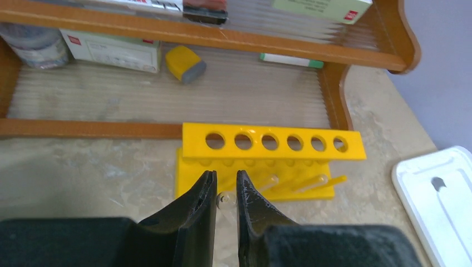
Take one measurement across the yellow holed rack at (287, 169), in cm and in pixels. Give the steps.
Real span ≈ 22.9 cm
Opposite edges: (176, 159), (327, 165)
Apparent span = √((327 - 176)² + (165 - 159)²) = 151 px
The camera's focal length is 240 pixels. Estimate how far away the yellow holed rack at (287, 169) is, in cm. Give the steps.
Distance from the camera = focal length × real span / apparent span = 240 × 22.9 / 151 = 36.4 cm
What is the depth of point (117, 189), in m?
0.295
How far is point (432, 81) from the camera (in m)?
0.499
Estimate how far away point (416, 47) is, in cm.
28.3
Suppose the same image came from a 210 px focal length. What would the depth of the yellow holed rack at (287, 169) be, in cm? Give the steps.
Distance from the camera = focal length × real span / apparent span = 210 × 22.9 / 151 = 31.8 cm
